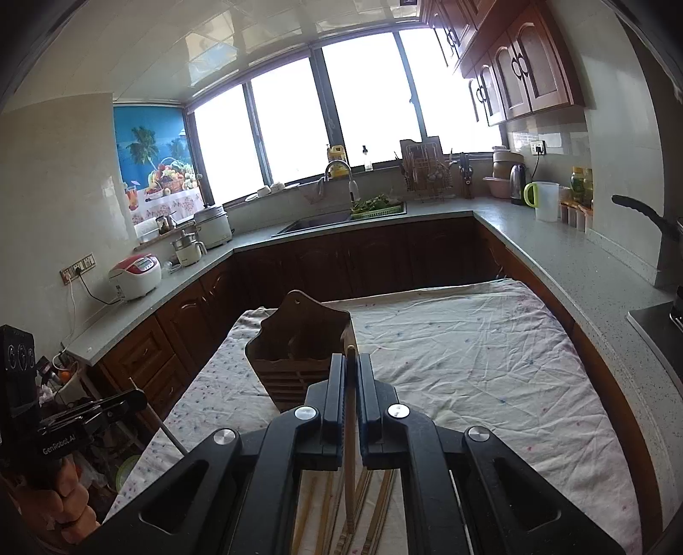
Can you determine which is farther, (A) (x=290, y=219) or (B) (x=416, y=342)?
(A) (x=290, y=219)

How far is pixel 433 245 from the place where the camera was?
1293 millimetres

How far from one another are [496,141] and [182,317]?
2340mm

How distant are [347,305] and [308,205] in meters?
1.41

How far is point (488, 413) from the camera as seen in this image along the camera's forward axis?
1.004ft

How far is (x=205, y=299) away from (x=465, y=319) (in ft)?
4.21

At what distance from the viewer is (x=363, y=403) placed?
3.26 inches

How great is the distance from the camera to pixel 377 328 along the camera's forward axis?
560mm

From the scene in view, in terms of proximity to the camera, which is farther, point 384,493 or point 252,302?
point 252,302

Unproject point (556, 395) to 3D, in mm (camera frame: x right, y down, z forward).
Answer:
(314, 154, 280)

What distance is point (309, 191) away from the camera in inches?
71.18

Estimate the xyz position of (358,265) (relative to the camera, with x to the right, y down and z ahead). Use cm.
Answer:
(6.1, -14.8, 143.4)

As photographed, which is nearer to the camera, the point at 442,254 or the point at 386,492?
the point at 386,492

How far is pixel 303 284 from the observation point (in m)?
1.56

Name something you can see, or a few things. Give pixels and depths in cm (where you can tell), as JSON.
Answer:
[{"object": "chopstick", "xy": [350, 427]}, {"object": "curved tap", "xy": [352, 188], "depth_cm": 163.7}, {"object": "grey U-shaped counter", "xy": [568, 256], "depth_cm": 53.4}, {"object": "dish rack", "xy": [425, 171], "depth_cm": 144.3}, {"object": "wide window", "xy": [342, 115]}, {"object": "rice cooker", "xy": [135, 276], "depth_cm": 100.8}]

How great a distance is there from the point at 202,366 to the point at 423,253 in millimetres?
1311

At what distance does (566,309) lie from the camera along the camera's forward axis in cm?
40.2

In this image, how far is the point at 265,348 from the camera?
37.8 cm
